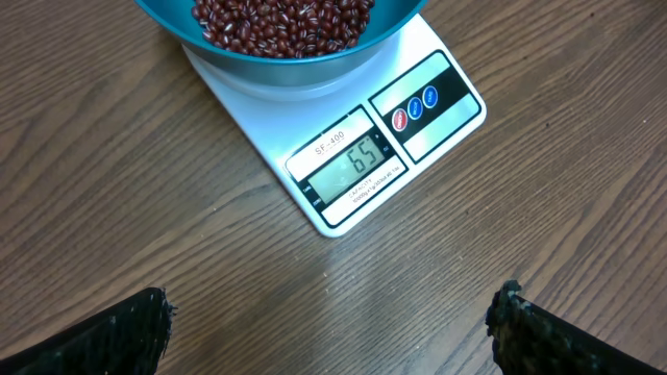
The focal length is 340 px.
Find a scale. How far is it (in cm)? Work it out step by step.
Pixel: (348, 134)
Edges: (256, 147), (424, 20)
Apparent size = sqrt((424 - 256)**2 + (147 - 20)**2) = 211 px
Real size ~ 15.1 cm
Depth = focal length * real size / apparent size = 340 * 15.1 / 211 = 24.3 cm
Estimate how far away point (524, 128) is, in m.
0.263
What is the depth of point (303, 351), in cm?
22.2
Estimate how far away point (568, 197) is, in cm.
25.8
